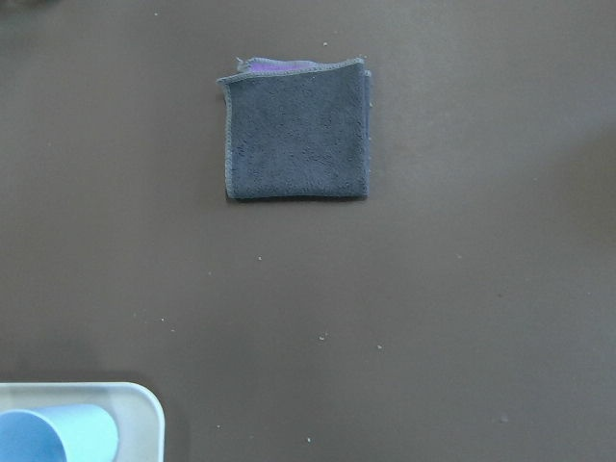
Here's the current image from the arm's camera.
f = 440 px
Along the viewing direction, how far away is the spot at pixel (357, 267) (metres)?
0.370 metres
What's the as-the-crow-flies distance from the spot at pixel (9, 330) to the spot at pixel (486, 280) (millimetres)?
407 millimetres
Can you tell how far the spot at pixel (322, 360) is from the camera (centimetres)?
35.7 centimetres
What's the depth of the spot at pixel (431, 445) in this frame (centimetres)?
33.6 centimetres
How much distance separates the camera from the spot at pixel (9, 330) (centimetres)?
38.5 centimetres
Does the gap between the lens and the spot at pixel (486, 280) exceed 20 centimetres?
yes
